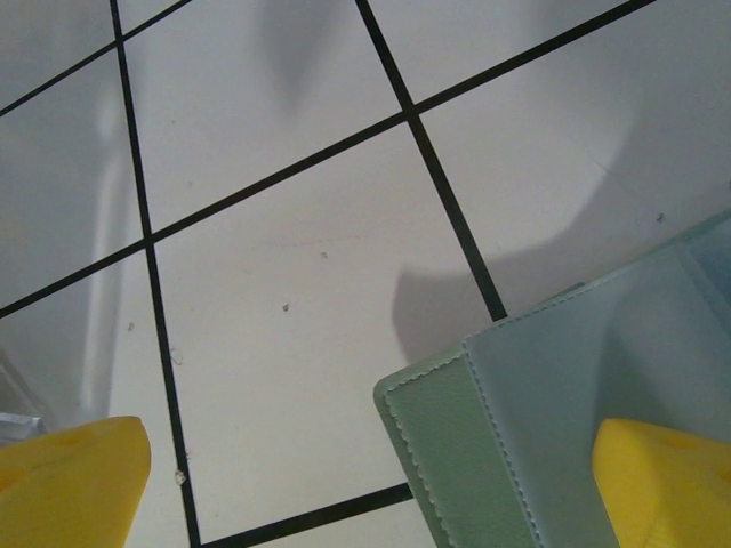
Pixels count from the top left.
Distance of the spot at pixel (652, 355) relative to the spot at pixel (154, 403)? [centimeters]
13.8 cm
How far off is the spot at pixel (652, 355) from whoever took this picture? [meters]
0.100 m
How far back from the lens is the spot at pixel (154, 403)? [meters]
0.140 m
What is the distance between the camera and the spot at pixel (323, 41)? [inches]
6.2 in
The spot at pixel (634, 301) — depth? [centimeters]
10.3 cm
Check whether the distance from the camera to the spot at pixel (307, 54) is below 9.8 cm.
No
